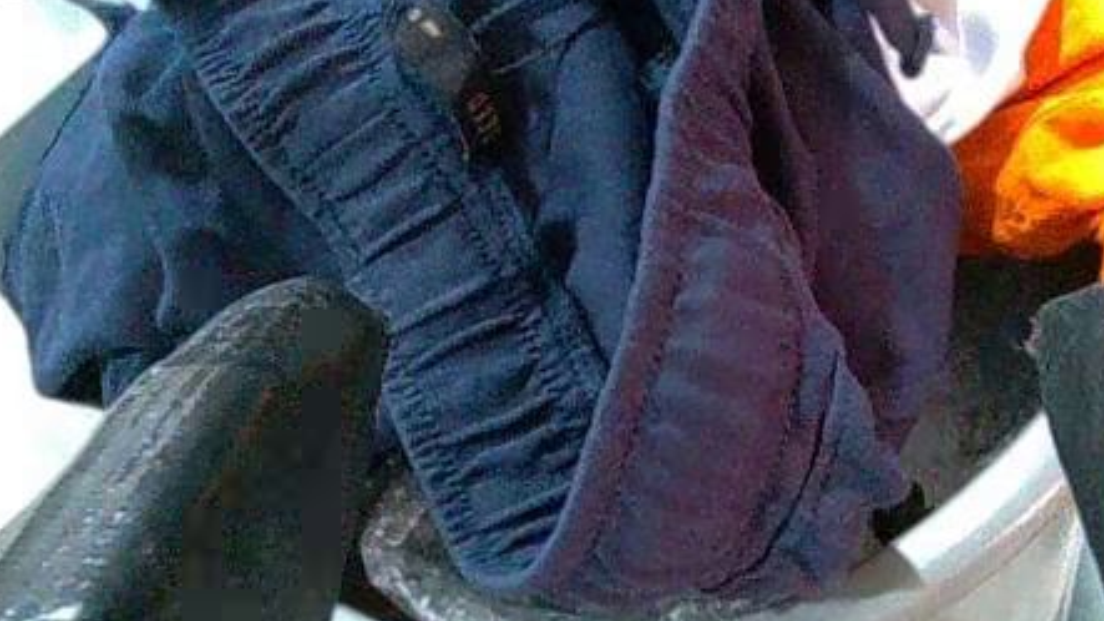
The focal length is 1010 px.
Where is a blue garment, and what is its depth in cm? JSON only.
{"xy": [514, 96], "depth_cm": 20.5}
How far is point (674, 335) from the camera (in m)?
0.16
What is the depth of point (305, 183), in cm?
20.4
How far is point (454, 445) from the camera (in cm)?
19.2
